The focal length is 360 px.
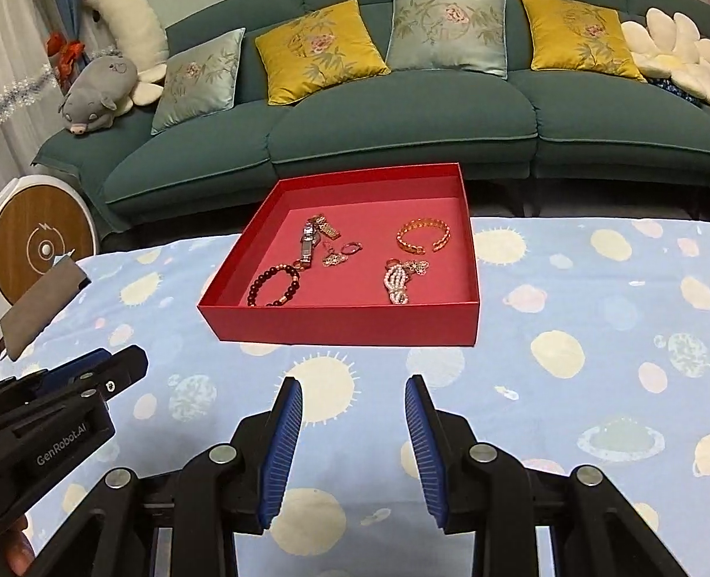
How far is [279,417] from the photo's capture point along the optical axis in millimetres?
95

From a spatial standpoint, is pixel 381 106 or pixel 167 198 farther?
pixel 167 198

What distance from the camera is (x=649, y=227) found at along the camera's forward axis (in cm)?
33.1

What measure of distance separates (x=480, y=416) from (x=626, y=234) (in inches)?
11.49

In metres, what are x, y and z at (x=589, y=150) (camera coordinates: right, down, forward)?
(0.591, -0.349, 0.724)

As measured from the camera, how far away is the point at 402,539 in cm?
18.2

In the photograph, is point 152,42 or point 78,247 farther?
point 152,42

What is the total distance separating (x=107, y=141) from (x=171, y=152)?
0.392 m

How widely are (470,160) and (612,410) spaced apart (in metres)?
0.761

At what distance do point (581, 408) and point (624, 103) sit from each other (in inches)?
37.11

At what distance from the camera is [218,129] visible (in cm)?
100.3

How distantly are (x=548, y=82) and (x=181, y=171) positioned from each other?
1.114m

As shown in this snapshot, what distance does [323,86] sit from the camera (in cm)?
105.7

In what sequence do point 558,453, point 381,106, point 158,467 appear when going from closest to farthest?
point 558,453, point 158,467, point 381,106

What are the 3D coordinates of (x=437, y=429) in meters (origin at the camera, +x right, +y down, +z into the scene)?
(0.022, 0.037, 0.089)

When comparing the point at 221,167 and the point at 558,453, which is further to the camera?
the point at 221,167

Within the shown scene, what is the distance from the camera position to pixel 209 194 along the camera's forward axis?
1.008m

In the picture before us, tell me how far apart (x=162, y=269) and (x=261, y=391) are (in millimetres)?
274

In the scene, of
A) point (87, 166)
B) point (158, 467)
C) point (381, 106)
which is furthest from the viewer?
point (87, 166)

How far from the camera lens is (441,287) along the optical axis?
331 millimetres

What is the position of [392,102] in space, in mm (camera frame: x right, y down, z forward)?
(99, -489, 858)

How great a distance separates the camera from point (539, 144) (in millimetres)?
774

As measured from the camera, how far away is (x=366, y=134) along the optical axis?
833 mm
